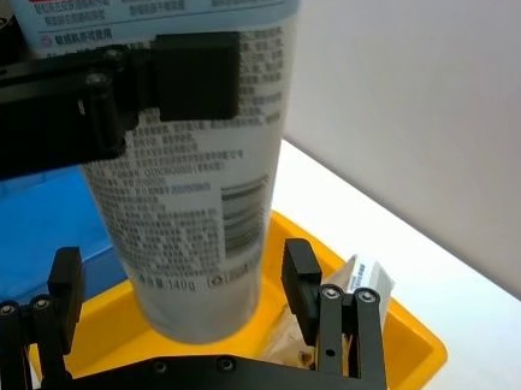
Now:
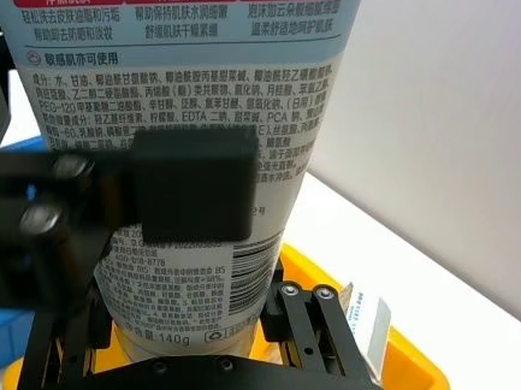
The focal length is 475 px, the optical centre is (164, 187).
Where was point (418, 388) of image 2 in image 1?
[416, 357]
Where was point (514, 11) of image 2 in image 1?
out of view
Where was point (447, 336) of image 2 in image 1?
[449, 315]
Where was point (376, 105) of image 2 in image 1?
[382, 92]
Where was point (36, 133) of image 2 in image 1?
hidden
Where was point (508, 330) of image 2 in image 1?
[510, 310]
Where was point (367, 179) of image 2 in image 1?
[374, 166]
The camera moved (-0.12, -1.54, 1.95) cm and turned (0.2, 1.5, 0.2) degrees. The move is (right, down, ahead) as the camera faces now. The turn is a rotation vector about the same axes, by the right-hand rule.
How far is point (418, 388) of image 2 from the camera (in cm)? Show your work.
Same point in image 1: (416, 357)
Lens distortion: small
Corrected for the turn = (416, 357) rotated by (-0.2, -1.5, -0.2) degrees = (401, 356)
Parallax in y = 356 - 388 = -32 px
Pixels from centre = 356 - 187 = 169 px
Depth = (focal length × move down - pixels from centre × move ahead) / parallax = (475 × (-1.54) - 169 × 1.95) / (-32) = (-731.5 - 329.55) / (-32) = -1061.05 / (-32) = 33.2 cm
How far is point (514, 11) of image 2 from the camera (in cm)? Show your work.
Same point in image 1: out of view, so can't triangulate
Depth ≈ 37.5 cm
